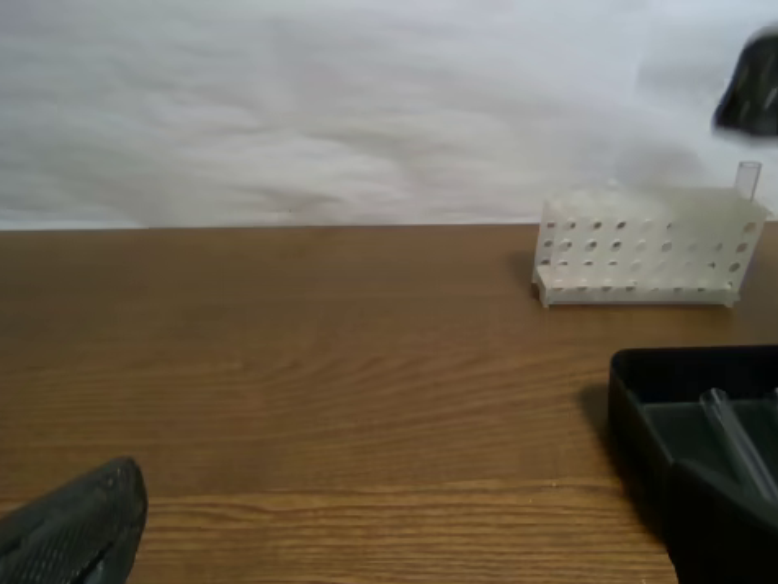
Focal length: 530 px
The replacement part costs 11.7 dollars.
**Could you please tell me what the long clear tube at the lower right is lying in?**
In a black tray

**would 160 millimeters of forward travel leave the gripper short of the rack at (643, 246)
(yes/no)**
yes

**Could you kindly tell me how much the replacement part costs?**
The replacement part costs 11.7 dollars.

**Where does the rack at (643, 246) sit laterally compared with the fingertips?**
right by 200 millimeters

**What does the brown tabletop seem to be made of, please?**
Wood, or wood-look material

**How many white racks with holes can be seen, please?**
There is one white rack with holes.

